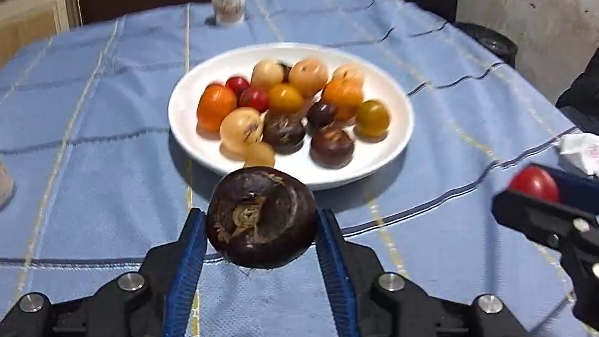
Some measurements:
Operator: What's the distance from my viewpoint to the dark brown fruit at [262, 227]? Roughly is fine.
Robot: Close to 0.11 metres.
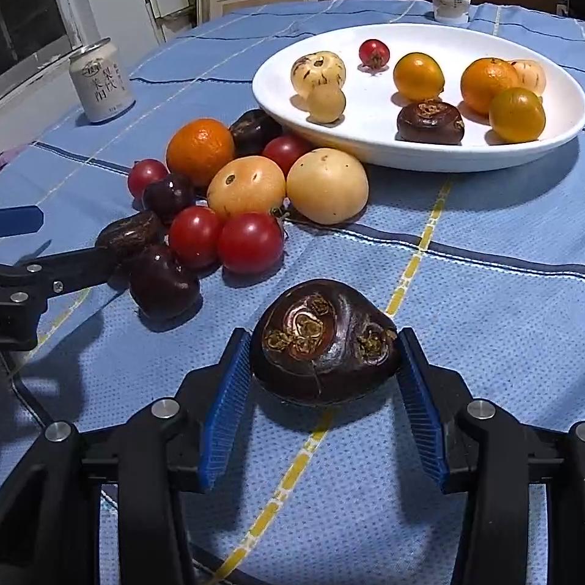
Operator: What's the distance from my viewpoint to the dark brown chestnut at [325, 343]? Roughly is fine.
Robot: Close to 0.11 metres.
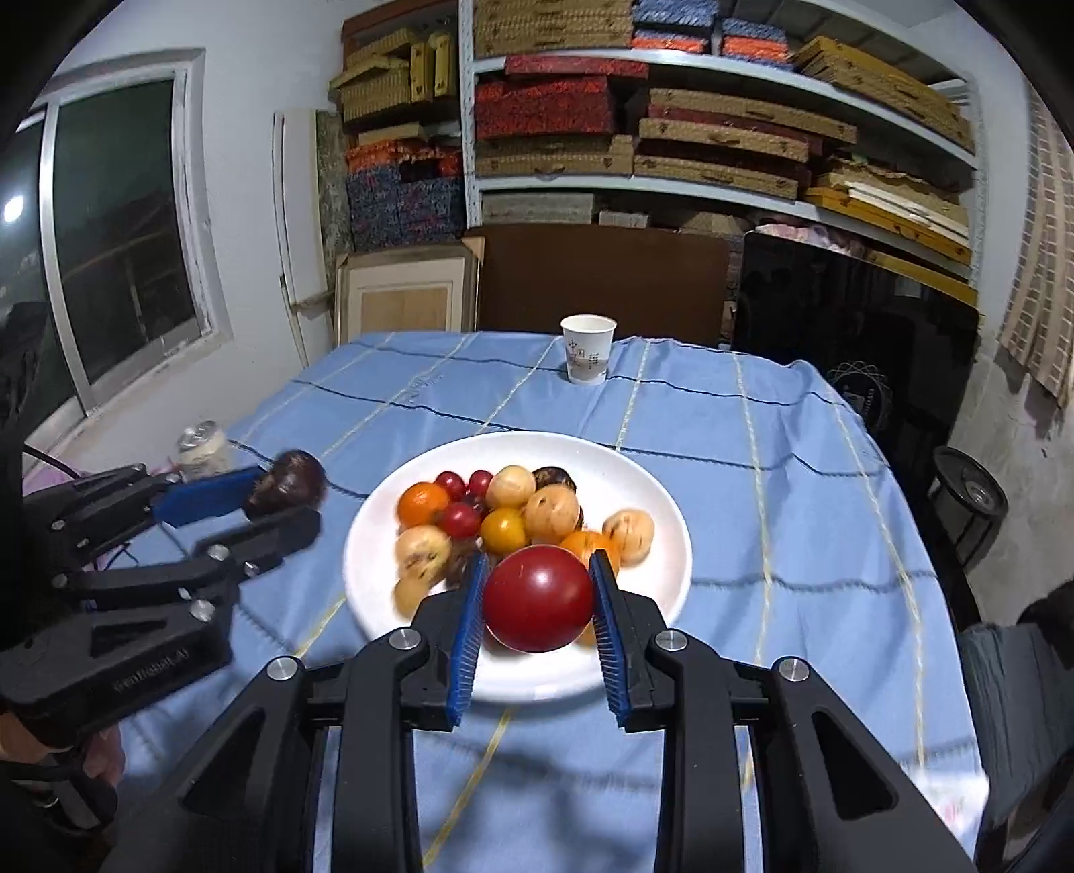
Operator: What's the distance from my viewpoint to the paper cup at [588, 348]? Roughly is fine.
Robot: Close to 0.52 metres.
